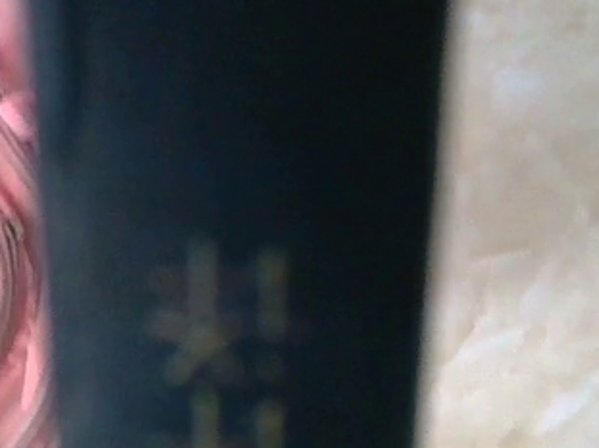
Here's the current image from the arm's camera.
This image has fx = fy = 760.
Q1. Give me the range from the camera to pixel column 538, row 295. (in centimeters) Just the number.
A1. 28.0

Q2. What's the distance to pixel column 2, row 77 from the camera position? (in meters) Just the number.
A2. 0.395

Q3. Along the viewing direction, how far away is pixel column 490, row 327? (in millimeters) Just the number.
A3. 284

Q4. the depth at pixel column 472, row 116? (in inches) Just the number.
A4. 12.3

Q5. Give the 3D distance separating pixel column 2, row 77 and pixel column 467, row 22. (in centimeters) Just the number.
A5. 23.8

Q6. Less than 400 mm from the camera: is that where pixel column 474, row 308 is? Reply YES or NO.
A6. YES.

